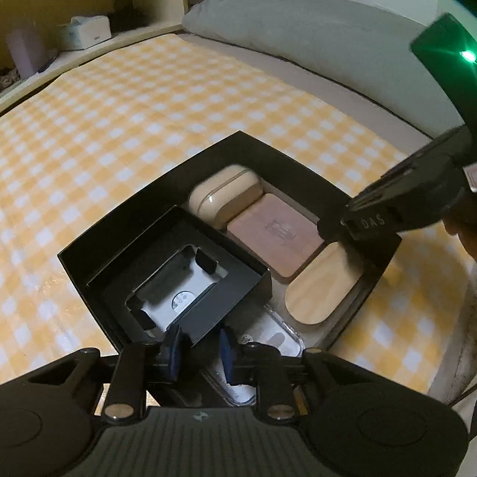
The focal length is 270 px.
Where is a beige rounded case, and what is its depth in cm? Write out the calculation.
Position in the image: (225, 194)
Edges: (210, 177), (240, 213)
Size in pixels = √((240 - 210)² + (213 - 177)²) = 47 px
Real size ≈ 4.2 cm
Distance = focal length · real size / size in pixels = 270 · 4.2 / 47 = 24.1 cm
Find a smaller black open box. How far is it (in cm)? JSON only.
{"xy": [229, 293], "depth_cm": 17.0}
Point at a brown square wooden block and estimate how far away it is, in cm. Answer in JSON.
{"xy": [275, 235], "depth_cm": 23.2}
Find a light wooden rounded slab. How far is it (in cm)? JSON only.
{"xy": [321, 286], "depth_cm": 19.5}
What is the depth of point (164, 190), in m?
0.22
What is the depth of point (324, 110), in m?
0.35
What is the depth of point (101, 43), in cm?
46.9
